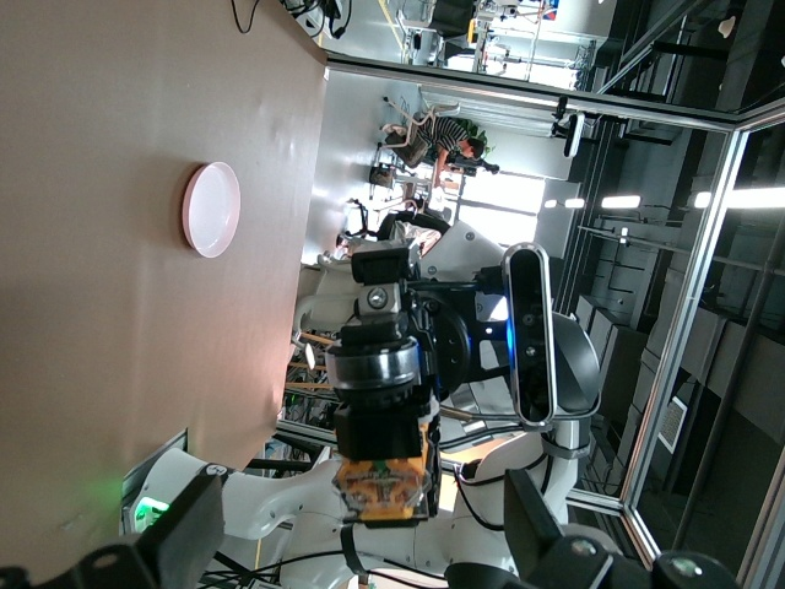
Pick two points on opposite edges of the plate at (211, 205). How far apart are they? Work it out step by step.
True size ≈ 18.2 cm
Edges: (211, 163), (211, 257)
Size in the image = 257 − 163 = 94 px
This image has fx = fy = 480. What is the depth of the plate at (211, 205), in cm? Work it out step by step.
Distance from the camera = focal length × true size ÷ size in the image = 480 × 18.2 ÷ 94 = 92.9 cm
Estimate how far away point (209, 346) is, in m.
1.037
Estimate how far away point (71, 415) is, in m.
0.676
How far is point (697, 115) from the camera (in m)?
1.173
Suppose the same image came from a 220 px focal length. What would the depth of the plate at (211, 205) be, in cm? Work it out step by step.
Distance from the camera = focal length × true size ÷ size in the image = 220 × 18.2 ÷ 94 = 42.6 cm
